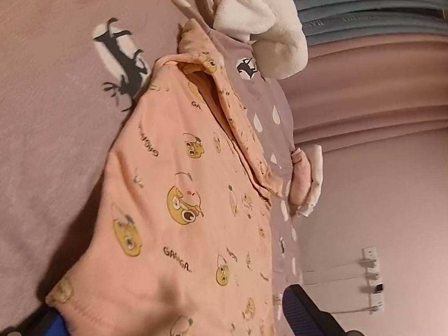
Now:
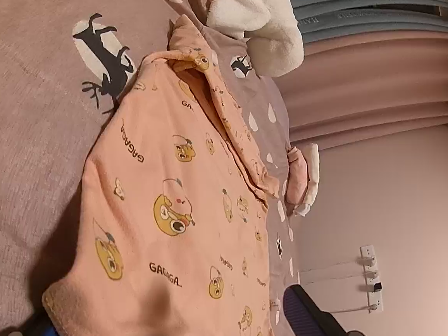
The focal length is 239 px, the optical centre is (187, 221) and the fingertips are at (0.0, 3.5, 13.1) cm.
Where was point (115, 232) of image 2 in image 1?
[134, 215]
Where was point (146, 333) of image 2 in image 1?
[159, 309]
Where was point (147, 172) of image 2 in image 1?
[161, 165]
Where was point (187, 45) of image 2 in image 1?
[196, 48]
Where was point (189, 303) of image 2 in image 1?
[198, 287]
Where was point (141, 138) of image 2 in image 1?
[155, 135]
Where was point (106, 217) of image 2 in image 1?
[126, 201]
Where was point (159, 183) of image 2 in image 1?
[172, 175]
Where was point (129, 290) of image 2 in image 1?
[145, 267]
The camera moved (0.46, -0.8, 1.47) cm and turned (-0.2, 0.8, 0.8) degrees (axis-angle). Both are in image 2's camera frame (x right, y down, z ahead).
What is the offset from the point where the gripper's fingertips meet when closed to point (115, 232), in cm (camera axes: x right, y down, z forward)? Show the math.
Match in image 1: (134, 215)
Lens distortion: too large to triangulate
Estimated depth ≈ 11.6 cm
Right of the camera = (x − centre x) × depth ÷ focal length = (115 − 187) × 11.6 ÷ 239 = -3.5 cm
Down from the camera = (y − centre y) × depth ÷ focal length = (232 − 221) × 11.6 ÷ 239 = 0.5 cm
Offset = (right, down, depth) − fingertips = (-3.5, 0.5, 11.6) − (0.0, 3.5, 13.1) = (-3.5, -3.0, -1.5) cm
Between the fingers? no
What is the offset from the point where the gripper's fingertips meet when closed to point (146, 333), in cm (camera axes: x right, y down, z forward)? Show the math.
Match in image 1: (159, 309)
Lens distortion: too large to triangulate
Estimated depth ≈ 11.2 cm
Right of the camera ≈ -2.1 cm
Down from the camera ≈ 5.8 cm
Offset = (right, down, depth) − fingertips = (-2.1, 5.8, 11.2) − (0.0, 3.5, 13.1) = (-2.1, 2.3, -1.9) cm
Between the fingers? maybe
